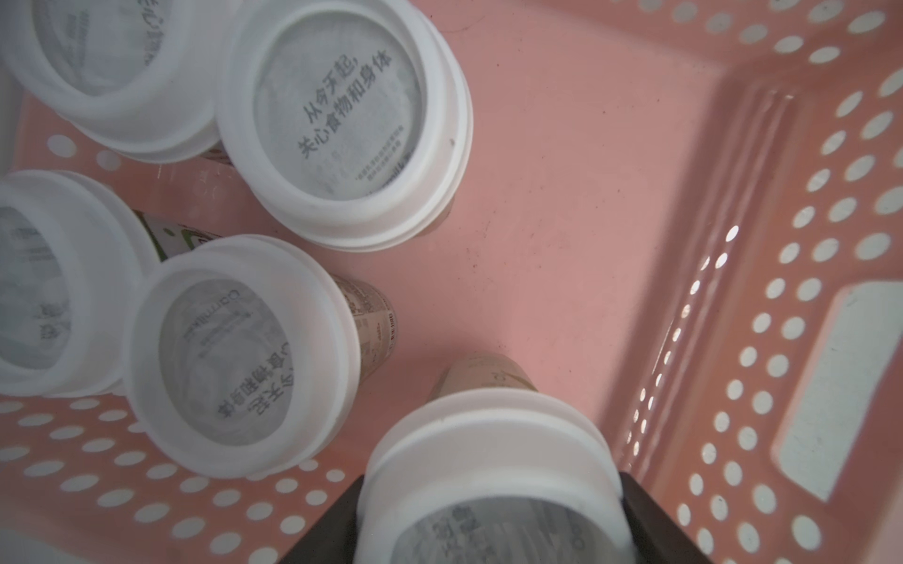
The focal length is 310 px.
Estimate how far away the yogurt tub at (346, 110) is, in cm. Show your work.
True span ≈ 7.4 cm
Edge pixels: (218, 125), (472, 125)
Span in the image = 472 − 218 = 254 px
Distance = focal length × true span / span in the image = 310 × 7.4 / 254 = 9.0 cm
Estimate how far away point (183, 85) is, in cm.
9.4
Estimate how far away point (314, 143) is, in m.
0.091
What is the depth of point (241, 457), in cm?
9.8
